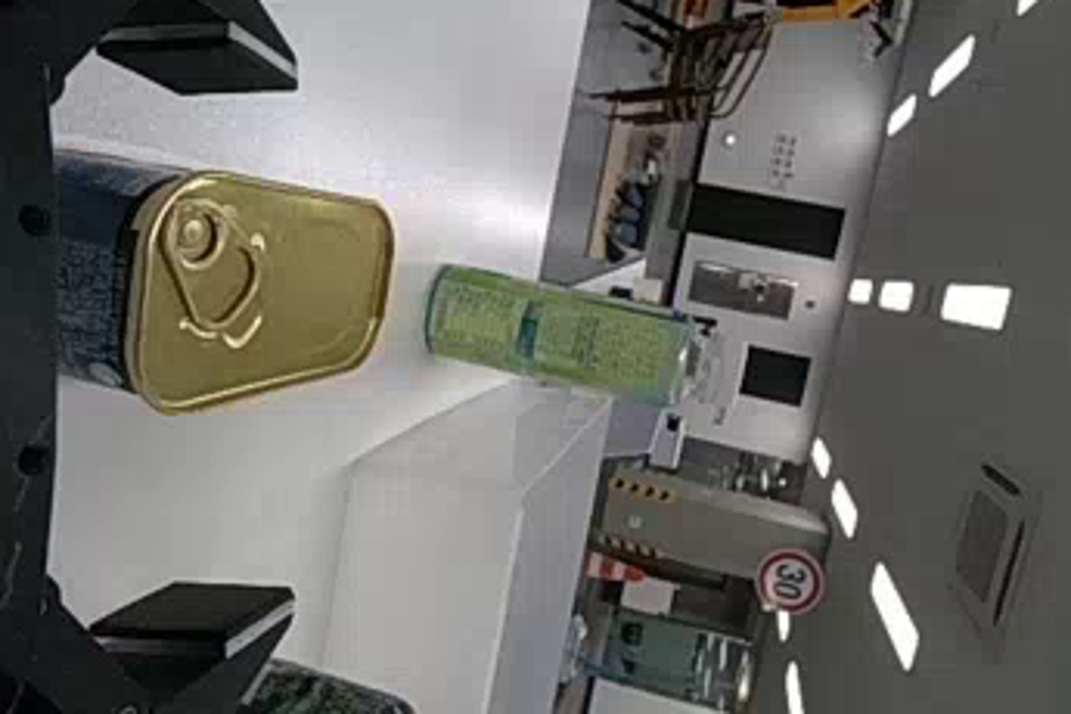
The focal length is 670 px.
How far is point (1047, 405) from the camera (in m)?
3.600
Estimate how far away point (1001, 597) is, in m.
3.606
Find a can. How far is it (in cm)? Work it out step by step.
Pixel: (225, 268)
Edges: (197, 406), (229, 176)
Span in the image = √((229 - 197)² + (406 - 176)²) = 232 px
Real span ≈ 5.4 cm
Distance from the camera = focal length × real span / span in the image = 670 × 5.4 / 232 = 15.6 cm
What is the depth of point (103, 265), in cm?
13.5
